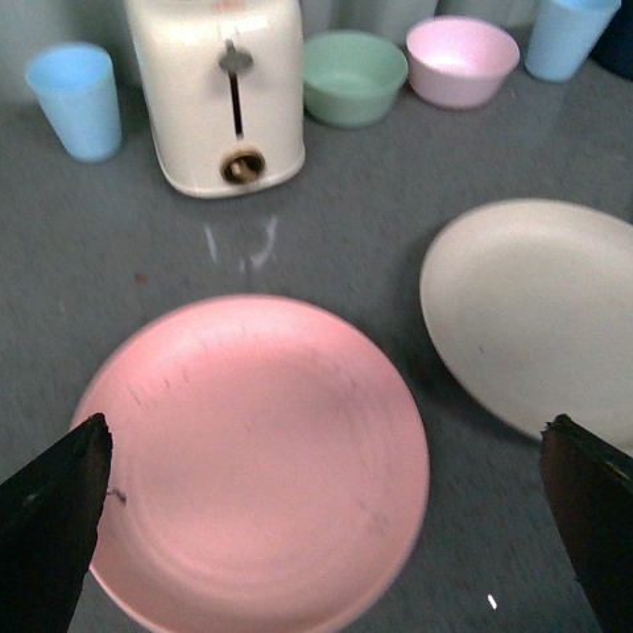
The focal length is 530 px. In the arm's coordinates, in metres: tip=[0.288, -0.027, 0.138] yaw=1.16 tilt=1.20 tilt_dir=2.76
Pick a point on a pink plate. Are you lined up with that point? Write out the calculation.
Pink plate: pixel (256, 462)
Where the gripper would land if lowered straight down: below the image
Gap right in the image ~ -0.031 m
Gap up in the image ~ 0.100 m
Image right, in the arm's axes = (cos(yaw), sin(yaw)) = (cos(1.16), sin(1.16)) = (0.399, 0.917)
Image up, in the arm's axes = (-sin(yaw), cos(yaw)) = (-0.917, 0.399)
Move = gap right * image right + gap up * image up = -0.031 * (0.399, 0.917) + 0.100 * (-0.917, 0.399) = (-0.104, 0.011) m
New position = tip + move = (0.288, -0.027) + (-0.104, 0.011) = (0.184, -0.016) m
Distance to move = sqrt((-0.104)**2 + 0.011**2) = 0.105 m
Lined up (within 0.02 m)? 0.105 >= 0.02, so no
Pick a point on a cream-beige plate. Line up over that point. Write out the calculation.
Cream-beige plate: pixel (566, 318)
Where the gripper would land if lowered straight down: below the image
Gap right in the image ~ 0.207 m
Gap up in the image ~ 0.213 m
Image right, in the arm's axes = (cos(yaw), sin(yaw)) = (cos(1.16), sin(1.16)) = (0.399, 0.917)
Image up, in the arm's axes = (-sin(yaw), cos(yaw)) = (-0.917, 0.399)
Move = gap right * image right + gap up * image up = 0.207 * (0.399, 0.917) + 0.213 * (-0.917, 0.399) = (-0.113, 0.275) m
New position = tip + move = (0.288, -0.027) + (-0.113, 0.275) = (0.175, 0.248) m
Distance to move = sqrt((-0.113)**2 + 0.275**2) = 0.297 m
Lined up before moving (within 0.02 m)? 0.297 >= 0.02, so no
